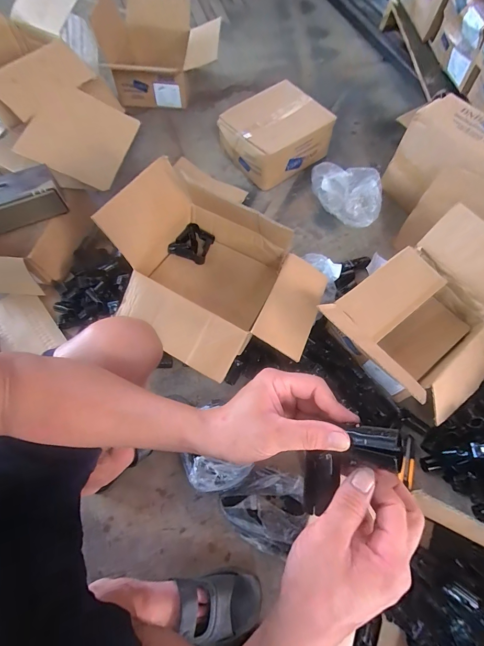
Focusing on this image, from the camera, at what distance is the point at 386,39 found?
1534 mm

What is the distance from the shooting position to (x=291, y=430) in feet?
0.856

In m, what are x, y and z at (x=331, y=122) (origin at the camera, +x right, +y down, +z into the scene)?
(0.312, -0.697, 1.064)

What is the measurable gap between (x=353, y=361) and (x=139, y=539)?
65.9 cm

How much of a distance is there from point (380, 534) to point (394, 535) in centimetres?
1.0

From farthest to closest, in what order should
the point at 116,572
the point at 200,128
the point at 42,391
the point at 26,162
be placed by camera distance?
the point at 200,128 → the point at 26,162 → the point at 116,572 → the point at 42,391

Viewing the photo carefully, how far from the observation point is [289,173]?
1091mm

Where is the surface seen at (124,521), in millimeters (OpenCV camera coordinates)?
(-270, 453, 682)

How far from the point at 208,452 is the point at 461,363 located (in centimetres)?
68.6

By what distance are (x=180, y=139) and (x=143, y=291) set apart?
85.4 centimetres

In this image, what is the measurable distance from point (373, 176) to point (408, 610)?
1076 millimetres

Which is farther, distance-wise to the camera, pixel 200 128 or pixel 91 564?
pixel 200 128

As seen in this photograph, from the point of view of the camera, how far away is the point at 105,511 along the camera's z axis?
0.689m

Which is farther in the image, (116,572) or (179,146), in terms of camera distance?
(179,146)

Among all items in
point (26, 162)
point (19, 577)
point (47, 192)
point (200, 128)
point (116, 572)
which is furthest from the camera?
point (200, 128)

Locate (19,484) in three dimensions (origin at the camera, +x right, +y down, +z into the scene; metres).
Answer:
(-0.285, 0.207, 0.380)

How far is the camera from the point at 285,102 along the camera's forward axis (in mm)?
1083

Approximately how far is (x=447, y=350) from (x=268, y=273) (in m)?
0.536

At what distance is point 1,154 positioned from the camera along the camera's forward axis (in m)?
1.015

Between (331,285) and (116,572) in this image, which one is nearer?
(116,572)

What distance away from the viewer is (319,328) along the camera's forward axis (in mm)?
840

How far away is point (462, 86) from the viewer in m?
1.200

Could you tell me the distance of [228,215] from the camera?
80.3cm
